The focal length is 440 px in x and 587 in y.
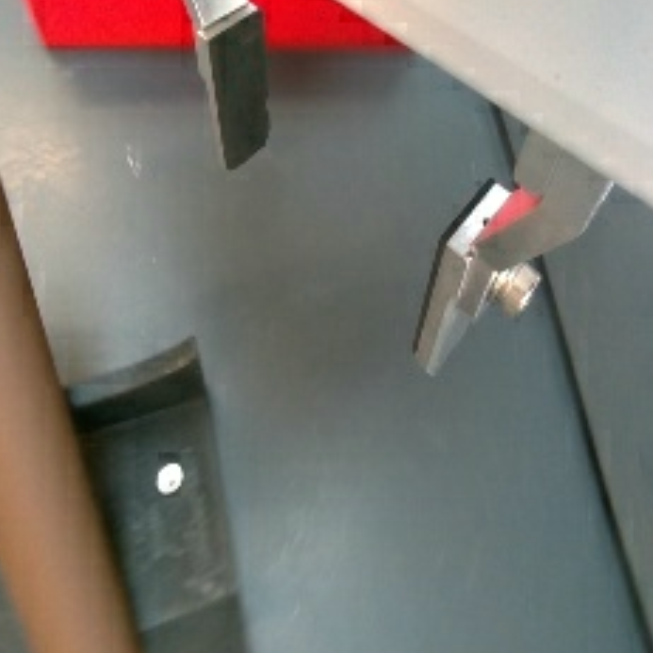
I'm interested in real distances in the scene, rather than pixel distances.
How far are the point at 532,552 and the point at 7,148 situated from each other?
12.86 inches

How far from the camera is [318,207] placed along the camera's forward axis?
0.257 m

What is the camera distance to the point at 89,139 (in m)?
0.235

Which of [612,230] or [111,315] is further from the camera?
[612,230]

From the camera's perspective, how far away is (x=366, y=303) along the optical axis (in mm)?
252

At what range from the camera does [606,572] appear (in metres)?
0.251

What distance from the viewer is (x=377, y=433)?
0.239 metres

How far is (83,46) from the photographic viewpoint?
24.4 centimetres

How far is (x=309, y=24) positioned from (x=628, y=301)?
218 mm

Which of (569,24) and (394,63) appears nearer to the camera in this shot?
(569,24)

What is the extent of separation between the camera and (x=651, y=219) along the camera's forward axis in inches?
9.57

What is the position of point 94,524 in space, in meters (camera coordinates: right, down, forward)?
(-0.084, 0.054, 0.156)

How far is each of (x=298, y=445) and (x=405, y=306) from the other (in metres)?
0.086

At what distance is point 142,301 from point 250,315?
5.6 centimetres

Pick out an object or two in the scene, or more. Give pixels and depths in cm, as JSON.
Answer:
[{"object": "peg", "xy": [40, 493], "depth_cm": 13.8}]

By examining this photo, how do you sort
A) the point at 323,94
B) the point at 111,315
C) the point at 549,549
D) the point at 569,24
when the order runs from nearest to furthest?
the point at 569,24 → the point at 111,315 → the point at 549,549 → the point at 323,94

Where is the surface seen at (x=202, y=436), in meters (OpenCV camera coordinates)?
(-0.060, 0.040, 0.212)

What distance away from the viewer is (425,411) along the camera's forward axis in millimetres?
247
